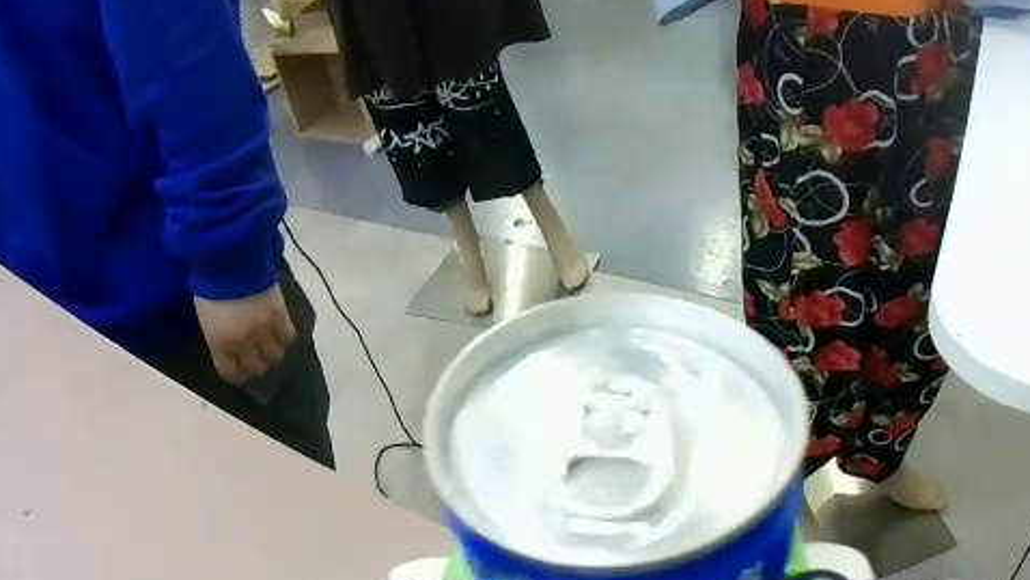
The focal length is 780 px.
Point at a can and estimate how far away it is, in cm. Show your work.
Position in the image: (619, 438)
Edges: (453, 525), (796, 525)
Size in the image = 796 - 453 = 343 px
Physical size ≈ 4.4 cm
Depth = focal length · physical size / size in the image = 780 · 4.4 / 343 = 10.0 cm
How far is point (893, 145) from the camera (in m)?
0.617
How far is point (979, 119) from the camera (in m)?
0.400
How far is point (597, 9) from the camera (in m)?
3.338
